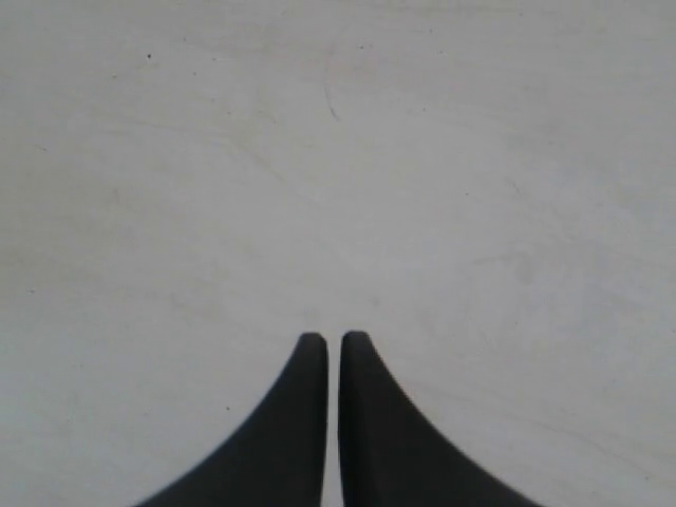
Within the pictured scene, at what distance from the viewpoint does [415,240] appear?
24.9 cm

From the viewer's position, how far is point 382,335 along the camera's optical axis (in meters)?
0.258

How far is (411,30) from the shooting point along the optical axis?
0.782ft

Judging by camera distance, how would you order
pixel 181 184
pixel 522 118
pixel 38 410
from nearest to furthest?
pixel 522 118 < pixel 181 184 < pixel 38 410

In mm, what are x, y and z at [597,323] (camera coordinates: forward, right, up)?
(235, 117, -43)

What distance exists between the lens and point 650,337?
231 millimetres

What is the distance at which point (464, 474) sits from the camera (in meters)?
0.065

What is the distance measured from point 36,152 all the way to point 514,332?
0.268 meters

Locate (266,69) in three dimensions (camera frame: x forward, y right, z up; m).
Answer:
(0.256, -0.034, 0.077)

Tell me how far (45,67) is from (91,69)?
2.8 cm

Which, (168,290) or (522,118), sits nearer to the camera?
(522,118)

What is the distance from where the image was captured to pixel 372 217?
0.252m

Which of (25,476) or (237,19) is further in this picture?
(25,476)

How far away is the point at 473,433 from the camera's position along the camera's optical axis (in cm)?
25.3

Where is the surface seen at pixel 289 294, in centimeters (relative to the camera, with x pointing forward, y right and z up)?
(26.6, -2.4, -3.5)

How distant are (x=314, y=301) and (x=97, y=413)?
14.7 cm

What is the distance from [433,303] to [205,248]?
12.1 cm

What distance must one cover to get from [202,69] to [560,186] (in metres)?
0.180

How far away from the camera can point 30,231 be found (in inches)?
11.70

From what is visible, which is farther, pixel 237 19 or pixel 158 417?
pixel 158 417

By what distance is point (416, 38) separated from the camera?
238 mm

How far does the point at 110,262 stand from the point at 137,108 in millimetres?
85

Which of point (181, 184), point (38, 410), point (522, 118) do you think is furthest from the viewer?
point (38, 410)
